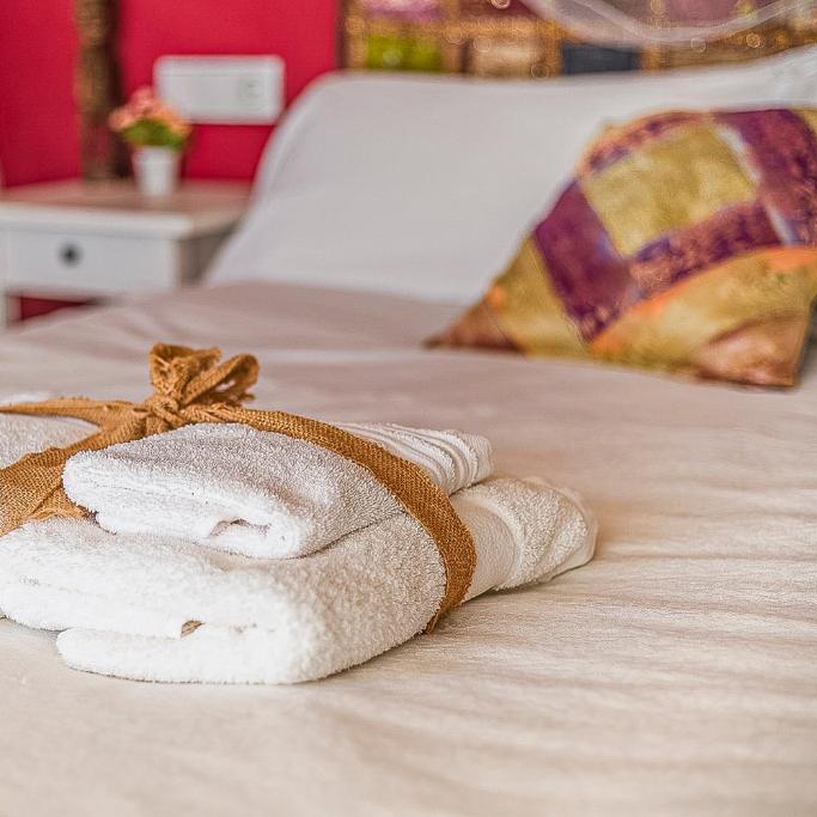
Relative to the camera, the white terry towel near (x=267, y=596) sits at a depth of 1.17 meters.
